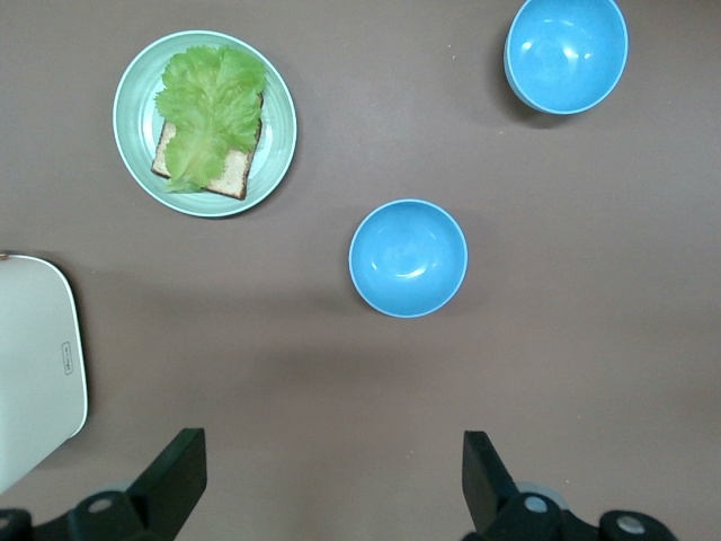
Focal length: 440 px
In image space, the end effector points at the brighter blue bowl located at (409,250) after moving up.
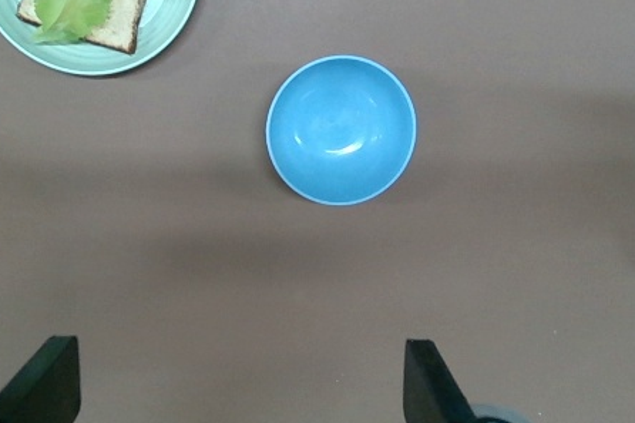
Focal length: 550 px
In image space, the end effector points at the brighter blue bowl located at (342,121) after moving up.
